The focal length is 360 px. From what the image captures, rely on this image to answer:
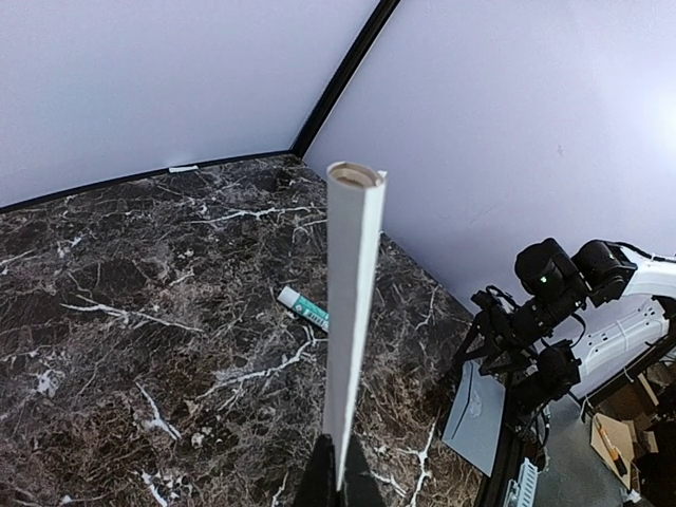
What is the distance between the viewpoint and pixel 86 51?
1.065 ft

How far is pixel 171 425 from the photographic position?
0.304m

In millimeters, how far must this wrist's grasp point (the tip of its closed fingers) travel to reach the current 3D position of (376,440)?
367

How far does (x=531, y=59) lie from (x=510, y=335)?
56.2 cm

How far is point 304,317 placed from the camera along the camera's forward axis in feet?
1.651

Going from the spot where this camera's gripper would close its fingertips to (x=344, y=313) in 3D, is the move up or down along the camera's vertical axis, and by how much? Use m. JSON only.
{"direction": "up", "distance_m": 0.044}

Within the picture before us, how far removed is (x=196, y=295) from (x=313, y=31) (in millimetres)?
554

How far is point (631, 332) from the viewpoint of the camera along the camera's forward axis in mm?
464

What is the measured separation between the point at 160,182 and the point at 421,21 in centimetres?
65.4

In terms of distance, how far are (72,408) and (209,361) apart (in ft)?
0.532

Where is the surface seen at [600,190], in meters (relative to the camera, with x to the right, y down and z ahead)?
(0.566, -0.135, 0.603)

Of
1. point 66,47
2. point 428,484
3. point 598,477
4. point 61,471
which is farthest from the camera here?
point 598,477

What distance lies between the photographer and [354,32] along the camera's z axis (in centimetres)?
73.1

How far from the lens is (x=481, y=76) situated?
26.24 inches

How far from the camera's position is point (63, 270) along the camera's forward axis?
346 mm

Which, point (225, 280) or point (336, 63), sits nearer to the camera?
point (225, 280)

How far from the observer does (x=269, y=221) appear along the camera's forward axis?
0.626 metres

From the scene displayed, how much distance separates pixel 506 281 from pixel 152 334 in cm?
73.4

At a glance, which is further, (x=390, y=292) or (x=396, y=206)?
(x=396, y=206)

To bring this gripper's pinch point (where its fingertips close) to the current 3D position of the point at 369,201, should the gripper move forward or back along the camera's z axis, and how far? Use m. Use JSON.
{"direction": "back", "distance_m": 0.042}

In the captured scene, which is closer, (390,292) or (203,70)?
(203,70)

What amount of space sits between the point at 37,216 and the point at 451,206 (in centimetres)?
79.0

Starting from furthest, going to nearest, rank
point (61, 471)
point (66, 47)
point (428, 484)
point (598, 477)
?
point (598, 477) → point (428, 484) → point (66, 47) → point (61, 471)

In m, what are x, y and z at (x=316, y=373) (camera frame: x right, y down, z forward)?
(-0.016, 0.149, 0.443)

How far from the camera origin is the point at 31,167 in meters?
0.364

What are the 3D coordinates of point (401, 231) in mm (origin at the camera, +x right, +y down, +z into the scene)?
(178, -57, 877)

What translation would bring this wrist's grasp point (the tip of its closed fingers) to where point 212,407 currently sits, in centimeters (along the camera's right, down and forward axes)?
(-12.3, 10.3, 24.9)
